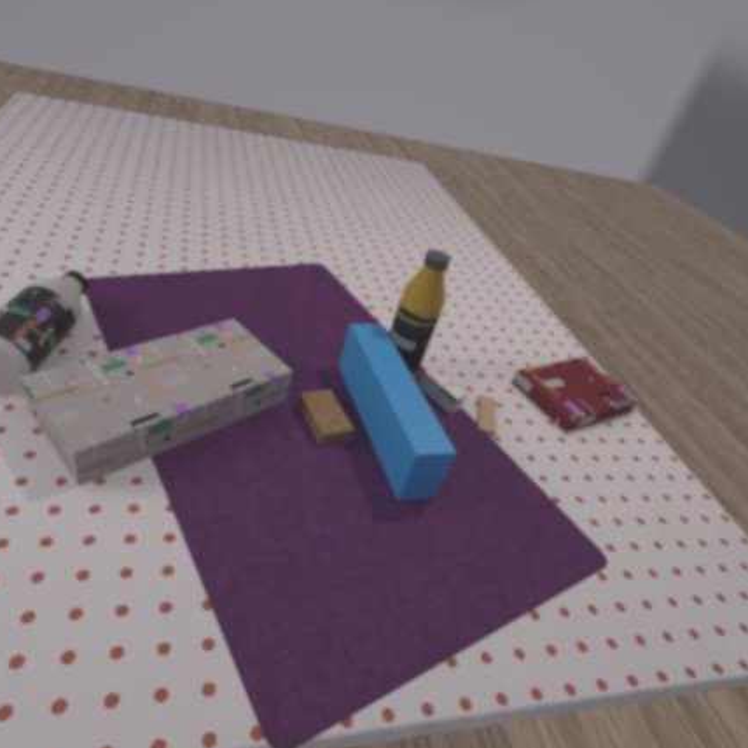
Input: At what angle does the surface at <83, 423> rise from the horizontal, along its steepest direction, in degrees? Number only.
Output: 0
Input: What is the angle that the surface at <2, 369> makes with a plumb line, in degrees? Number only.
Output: 0
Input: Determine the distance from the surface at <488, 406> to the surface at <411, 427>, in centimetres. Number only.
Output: 20.6
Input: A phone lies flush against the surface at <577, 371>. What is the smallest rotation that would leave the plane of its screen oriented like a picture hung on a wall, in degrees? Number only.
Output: 90
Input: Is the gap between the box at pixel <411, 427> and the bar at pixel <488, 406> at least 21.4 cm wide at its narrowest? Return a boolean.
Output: False
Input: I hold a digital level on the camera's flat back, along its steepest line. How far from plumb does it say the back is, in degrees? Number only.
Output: 35
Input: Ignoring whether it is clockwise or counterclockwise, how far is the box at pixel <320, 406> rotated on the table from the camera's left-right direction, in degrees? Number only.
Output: 63
